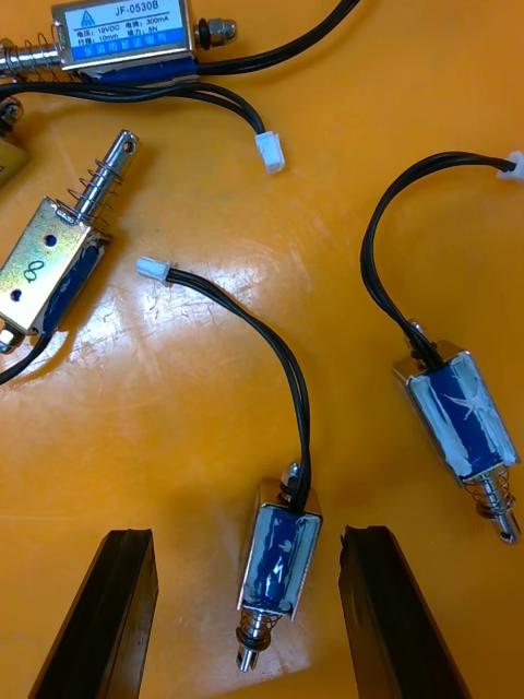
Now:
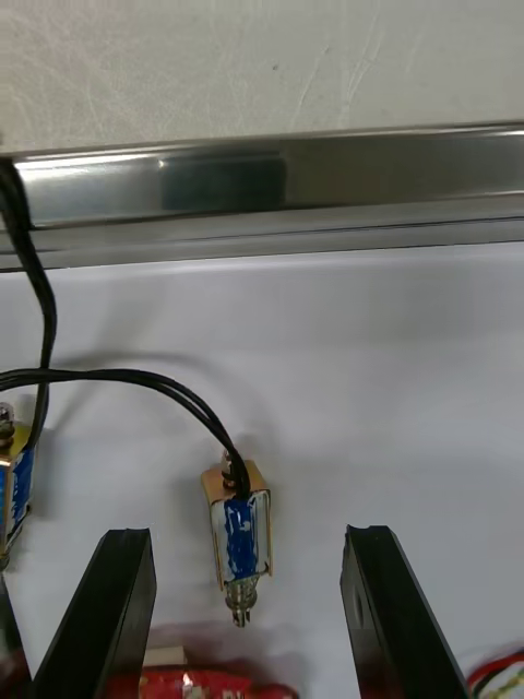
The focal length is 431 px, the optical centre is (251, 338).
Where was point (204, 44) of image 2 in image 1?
out of view
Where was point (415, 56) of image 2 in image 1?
out of view
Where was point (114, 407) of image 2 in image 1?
out of view
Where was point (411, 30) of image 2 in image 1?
out of view
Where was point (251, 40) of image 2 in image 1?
out of view
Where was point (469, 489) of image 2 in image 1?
out of view
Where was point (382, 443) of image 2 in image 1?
out of view
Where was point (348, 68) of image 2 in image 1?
out of view
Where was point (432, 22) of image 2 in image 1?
out of view
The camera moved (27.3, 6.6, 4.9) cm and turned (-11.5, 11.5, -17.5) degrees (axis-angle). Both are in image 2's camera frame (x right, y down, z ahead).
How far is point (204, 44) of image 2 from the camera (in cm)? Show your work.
Match in image 1: out of view, so can't triangulate
Depth by eye ~ 9.1 cm
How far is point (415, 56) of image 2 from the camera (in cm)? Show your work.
Match in image 1: out of view, so can't triangulate
Depth by eye ~ 9.5 cm
